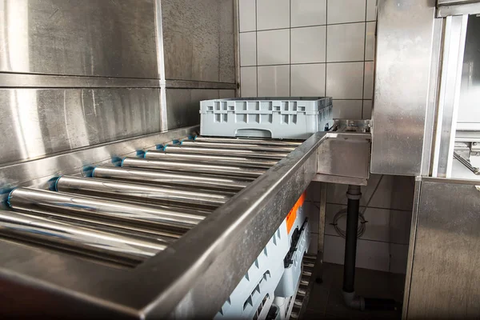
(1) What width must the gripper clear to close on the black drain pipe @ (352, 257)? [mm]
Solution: around 57 mm
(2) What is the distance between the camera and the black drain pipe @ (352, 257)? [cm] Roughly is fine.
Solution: around 213 cm
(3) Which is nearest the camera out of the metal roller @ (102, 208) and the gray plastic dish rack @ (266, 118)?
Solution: the metal roller
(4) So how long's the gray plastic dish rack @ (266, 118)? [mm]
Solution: around 530 mm
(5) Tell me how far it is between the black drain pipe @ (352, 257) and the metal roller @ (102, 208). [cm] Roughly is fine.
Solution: around 143 cm
